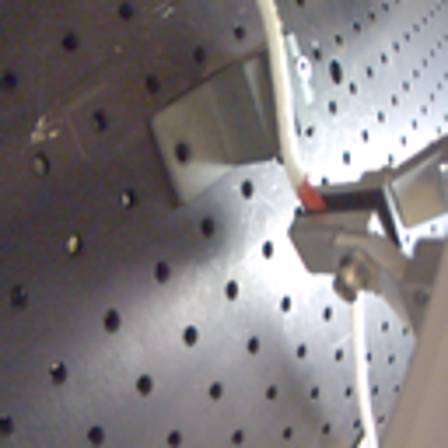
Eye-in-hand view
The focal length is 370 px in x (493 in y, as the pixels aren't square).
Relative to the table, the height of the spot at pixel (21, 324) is 0.0 inches.
